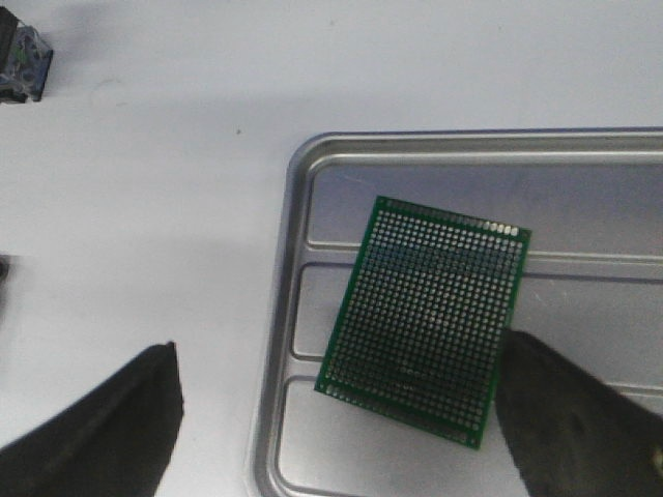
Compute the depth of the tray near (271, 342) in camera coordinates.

The camera is 201 millimeters from the tray near (271, 342).

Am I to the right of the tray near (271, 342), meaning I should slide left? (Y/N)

Y

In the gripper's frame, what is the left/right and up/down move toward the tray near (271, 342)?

To center the tray near (271, 342) on the tool axis, the gripper moves 26 millimeters to the left and 38 millimeters down.

